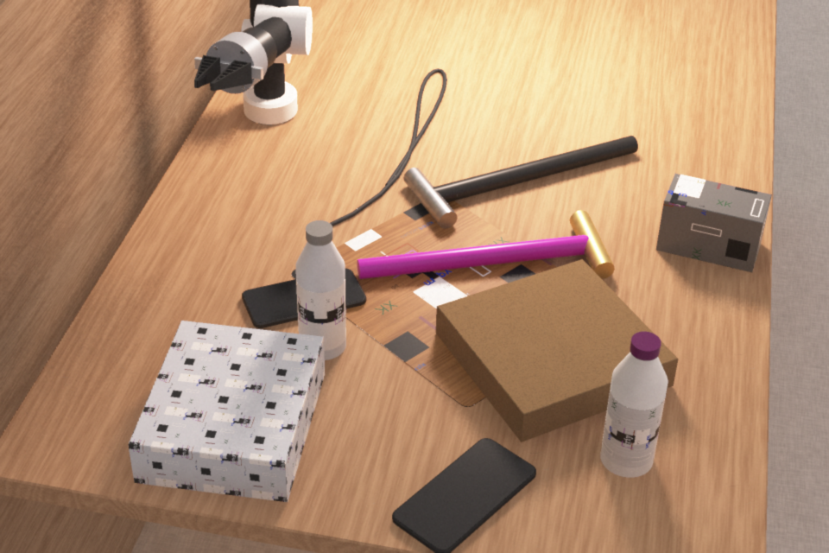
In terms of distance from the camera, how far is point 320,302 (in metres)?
1.55

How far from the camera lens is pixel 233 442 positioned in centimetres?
141.5

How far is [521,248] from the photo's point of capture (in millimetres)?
1733

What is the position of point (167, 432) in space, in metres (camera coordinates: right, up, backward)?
(-0.256, -0.162, -1.425)

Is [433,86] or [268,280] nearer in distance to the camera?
[268,280]

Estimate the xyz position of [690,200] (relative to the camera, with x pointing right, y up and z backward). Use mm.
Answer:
(346, 95, -1726)

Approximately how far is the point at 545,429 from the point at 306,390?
26.6cm

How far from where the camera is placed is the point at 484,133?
1.98m

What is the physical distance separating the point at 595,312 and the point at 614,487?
23.7 centimetres

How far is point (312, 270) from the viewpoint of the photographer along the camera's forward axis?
1524 mm

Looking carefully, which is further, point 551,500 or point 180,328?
point 180,328

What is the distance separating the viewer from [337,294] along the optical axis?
1.55m

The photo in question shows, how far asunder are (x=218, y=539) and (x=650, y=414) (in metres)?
1.01

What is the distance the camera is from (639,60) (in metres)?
2.15

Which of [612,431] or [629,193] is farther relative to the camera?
[629,193]

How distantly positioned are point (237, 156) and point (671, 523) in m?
0.83

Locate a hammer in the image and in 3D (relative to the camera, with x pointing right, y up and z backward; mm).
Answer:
[499, 254], at (107, 28, -1728)

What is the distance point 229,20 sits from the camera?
2.27 m
